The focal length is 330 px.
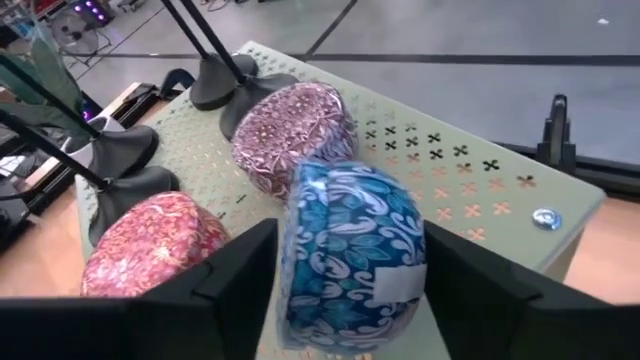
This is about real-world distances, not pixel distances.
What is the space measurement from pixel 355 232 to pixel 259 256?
0.083 feet

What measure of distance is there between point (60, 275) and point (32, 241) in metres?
0.144

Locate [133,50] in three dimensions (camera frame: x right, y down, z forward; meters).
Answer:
(-2.255, -1.548, 3.926)

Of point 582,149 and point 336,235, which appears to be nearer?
point 336,235

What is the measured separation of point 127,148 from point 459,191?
25.2 cm

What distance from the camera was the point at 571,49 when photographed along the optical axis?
4.849 feet

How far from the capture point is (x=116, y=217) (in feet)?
0.683

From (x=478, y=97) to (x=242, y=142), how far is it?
1.612 metres

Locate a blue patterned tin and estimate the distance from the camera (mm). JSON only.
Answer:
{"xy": [349, 249], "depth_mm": 80}

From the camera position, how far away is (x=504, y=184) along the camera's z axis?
13.7 cm

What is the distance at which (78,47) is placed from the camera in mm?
4439

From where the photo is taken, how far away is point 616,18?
149.1cm

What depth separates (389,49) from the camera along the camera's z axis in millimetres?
2021

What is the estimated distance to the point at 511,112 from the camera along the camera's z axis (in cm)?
140.4

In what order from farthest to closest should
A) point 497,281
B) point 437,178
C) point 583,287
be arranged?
1. point 583,287
2. point 437,178
3. point 497,281

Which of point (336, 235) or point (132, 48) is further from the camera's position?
point (132, 48)

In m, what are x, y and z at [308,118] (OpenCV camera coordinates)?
(-0.005, -0.027, 0.151)

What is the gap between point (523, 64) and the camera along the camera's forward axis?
60.46 inches
